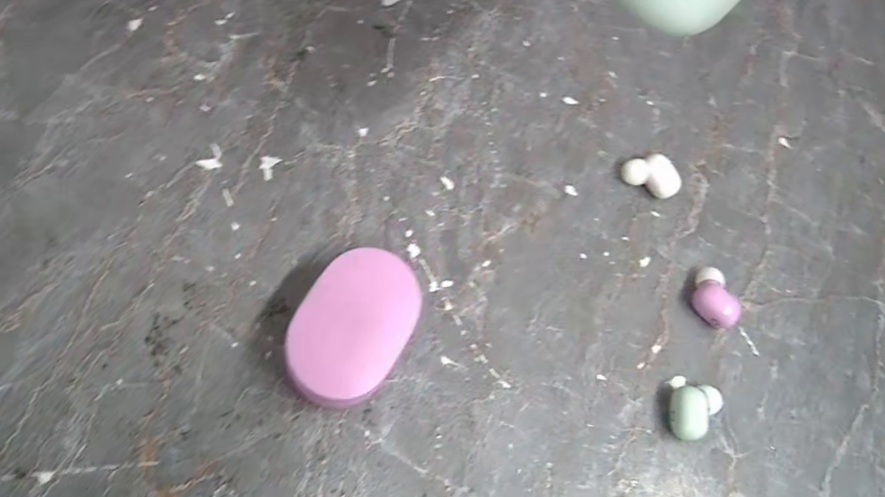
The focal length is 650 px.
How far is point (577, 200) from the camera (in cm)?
31.3
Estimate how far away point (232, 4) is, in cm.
31.2
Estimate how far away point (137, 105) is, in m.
0.281
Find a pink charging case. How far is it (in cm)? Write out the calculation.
Pixel: (357, 316)
Edge pixels: (310, 399), (392, 255)
Size in the image = √((392 - 310)² + (399 - 255)²) = 166 px
True size ≈ 6.0 cm
Depth = focal length × true size / size in the image = 650 × 6.0 / 166 = 23.5 cm
